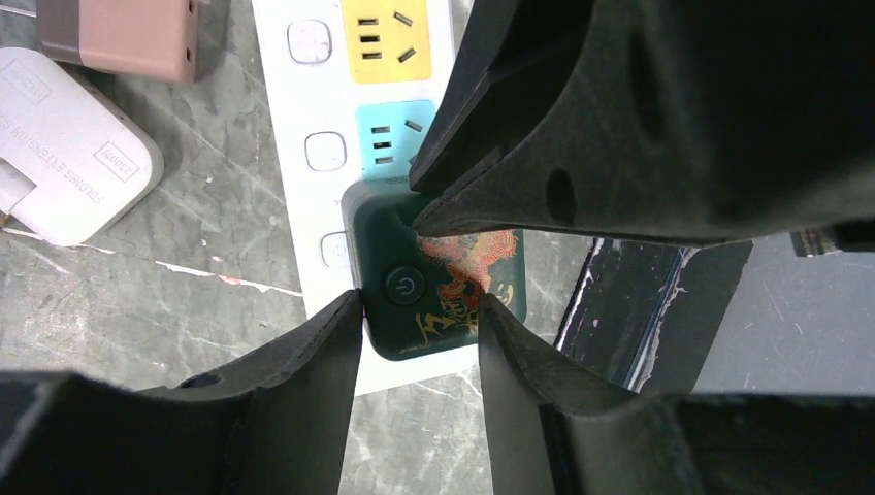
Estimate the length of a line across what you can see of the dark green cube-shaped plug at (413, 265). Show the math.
Real size: about 5.7 cm
Edges: (353, 276), (522, 246)
Apparent size = sqrt((522 - 353)^2 + (276 - 246)^2) = 172 px
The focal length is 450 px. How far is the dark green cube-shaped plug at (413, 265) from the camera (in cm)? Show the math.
Depth = focal length * real size / apparent size = 450 * 5.7 / 172 = 14.9 cm
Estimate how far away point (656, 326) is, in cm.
28.7
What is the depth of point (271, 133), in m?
0.20
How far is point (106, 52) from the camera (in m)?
0.16
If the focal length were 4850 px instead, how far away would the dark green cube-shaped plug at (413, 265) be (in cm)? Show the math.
Depth = focal length * real size / apparent size = 4850 * 5.7 / 172 = 160.7 cm
